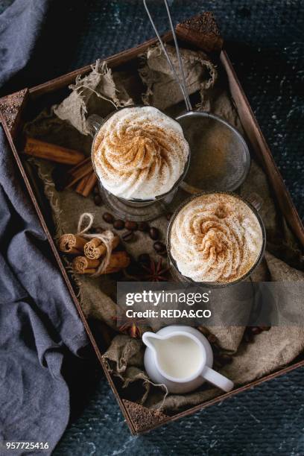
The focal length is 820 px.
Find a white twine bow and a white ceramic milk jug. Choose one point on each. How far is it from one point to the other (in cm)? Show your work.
White twine bow: at (100, 236), depth ≈ 76.9 cm
White ceramic milk jug: at (181, 360), depth ≈ 75.2 cm
Gap across the image ≈ 13.5 cm
Depth gap = 76.9 − 75.2 = 1.7 cm
Straight-line distance = √(gap across the image² + depth gap²) = √(13.5² + 1.7²) = 13.6 cm
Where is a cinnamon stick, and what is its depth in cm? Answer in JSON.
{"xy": [52, 152], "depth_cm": 78.5}
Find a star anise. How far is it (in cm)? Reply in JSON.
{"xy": [156, 272], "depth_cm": 79.6}
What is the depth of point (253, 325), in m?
0.776
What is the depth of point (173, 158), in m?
0.721
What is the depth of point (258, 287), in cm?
77.7
